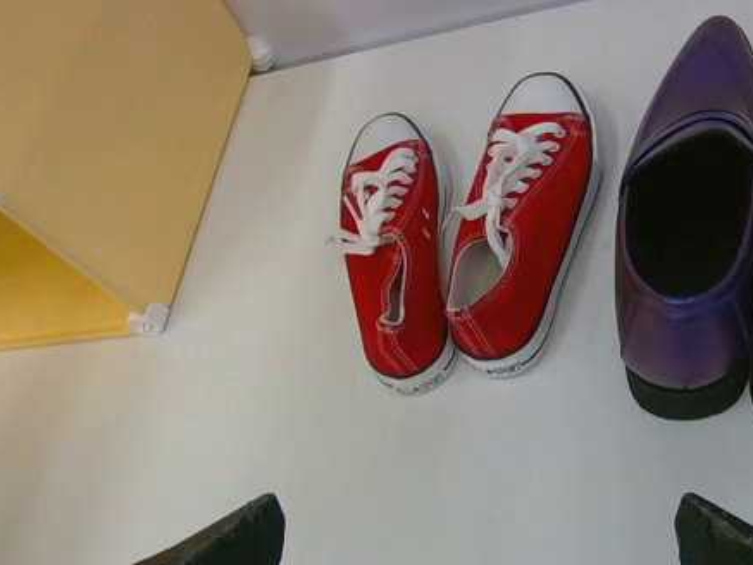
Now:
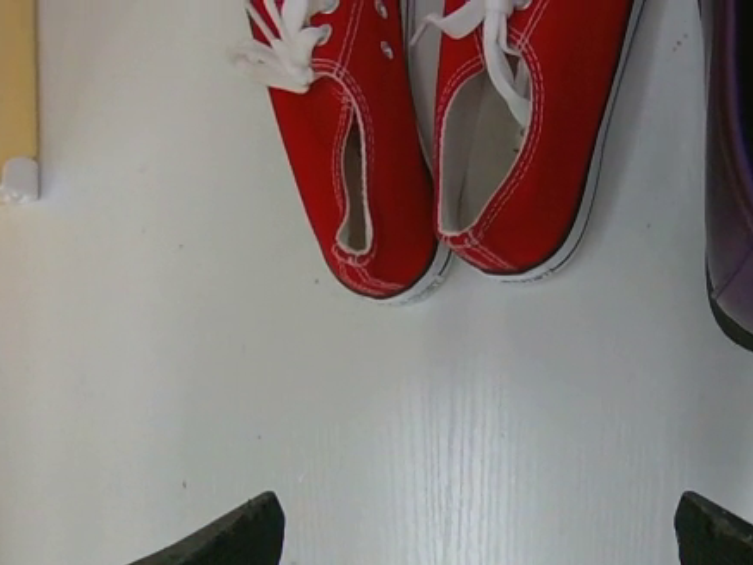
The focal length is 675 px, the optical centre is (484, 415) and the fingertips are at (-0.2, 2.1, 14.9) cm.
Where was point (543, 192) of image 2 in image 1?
[517, 300]
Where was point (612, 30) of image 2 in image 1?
[565, 224]
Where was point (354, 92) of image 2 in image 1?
[404, 243]
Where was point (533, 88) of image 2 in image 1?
[514, 245]
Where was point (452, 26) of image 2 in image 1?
[468, 212]
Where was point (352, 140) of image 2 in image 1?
[396, 280]
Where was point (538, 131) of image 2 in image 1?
[515, 263]
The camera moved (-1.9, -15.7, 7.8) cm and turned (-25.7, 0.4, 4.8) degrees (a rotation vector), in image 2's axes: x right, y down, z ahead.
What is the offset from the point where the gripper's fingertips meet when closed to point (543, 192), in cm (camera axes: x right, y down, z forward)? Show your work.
Match in image 1: (517, 300)
Lens distortion: small
Without the rotation = (517, 300) rotated by (25.7, -0.4, -4.8) degrees = (492, -67)
Disparity in y = -67 - 192 = -259 px
Pixels from centre = -67 - 415 = -482 px
Depth = (focal length * move down - pixels from centre * move ahead) / disparity = (675 * (-15.7) - (-482) * 7.8) / (-259) = (-10597.5 - (-3759.6)) / (-259) = -6837.9 / (-259) = 26.4 cm
Right of the camera = (x - centre x) * depth / focal length = (543 - 484) * 26.4 / 675 = 2.3 cm
Down from the camera = (y - centre y) * depth / focal length = (192 - 415) * 26.4 / 675 = -8.7 cm
Offset = (right, down, depth) - fingertips = (2.3, -8.7, 26.4) - (-0.2, 2.1, 14.9) = (2.5, -10.8, 11.5) cm
Would the fingertips close on that exact spot? no
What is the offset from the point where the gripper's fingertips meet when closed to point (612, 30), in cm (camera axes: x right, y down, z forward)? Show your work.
Match in image 1: (565, 224)
Lens distortion: small
Without the rotation = (565, 224) rotated by (25.7, -0.4, -4.8) degrees = (546, -190)
Disparity in y = -190 - 30 = -220 px
Pixels from centre = -190 - 415 = -605 px
Depth = (focal length * move down - pixels from centre * move ahead) / disparity = (675 * (-15.7) - (-605) * 7.8) / (-220) = (-10597.5 - (-4719)) / (-220) = -5878.5 / (-220) = 26.7 cm
Right of the camera ~ 5.1 cm
Down from the camera ~ -15.4 cm
Offset = (right, down, depth) - fingertips = (5.1, -15.4, 26.7) - (-0.2, 2.1, 14.9) = (5.3, -17.5, 11.8) cm
Would the fingertips close on that exact spot? no
